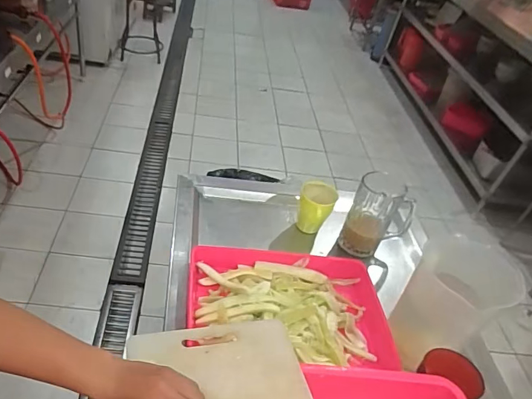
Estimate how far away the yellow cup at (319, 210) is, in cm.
98.4
